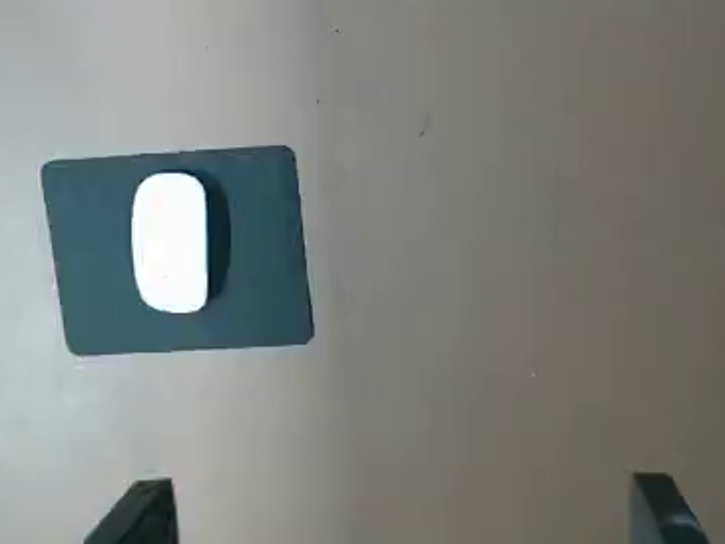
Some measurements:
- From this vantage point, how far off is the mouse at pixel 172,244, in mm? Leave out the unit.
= 608
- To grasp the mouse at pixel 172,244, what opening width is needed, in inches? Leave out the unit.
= 2.4
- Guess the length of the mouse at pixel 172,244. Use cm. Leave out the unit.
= 11.0
